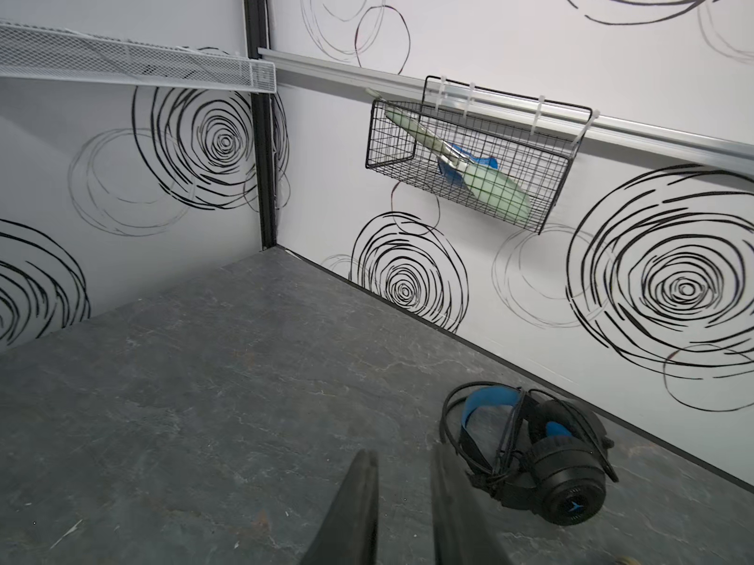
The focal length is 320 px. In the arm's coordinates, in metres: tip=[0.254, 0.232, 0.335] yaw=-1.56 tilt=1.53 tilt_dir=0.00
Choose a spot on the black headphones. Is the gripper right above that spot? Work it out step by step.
Black headphones: at (553, 483)
Spot straight below the gripper: below the picture
Offset right in the picture ≈ 0.215 m
Offset up in the picture ≈ 0.151 m
Picture right, in the arm's axes = (cos(yaw), sin(yaw)) = (cos(-1.56), sin(-1.56)) = (0.011, -1.000)
Picture up, in the arm's axes = (-sin(yaw), cos(yaw)) = (1.000, 0.011)
Move = offset right · picture right + offset up · picture up = 0.215 · (0.011, -1.000) + 0.151 · (1.000, 0.011) = (0.153, -0.213) m
Target = tip + move = (0.254, 0.232) + (0.153, -0.213) = (0.407, 0.019) m
Length of the move = √(0.153² + (-0.213)²) = 0.262 m
Lined up (within 0.02 m)? 0.262 ≥ 0.02, so no
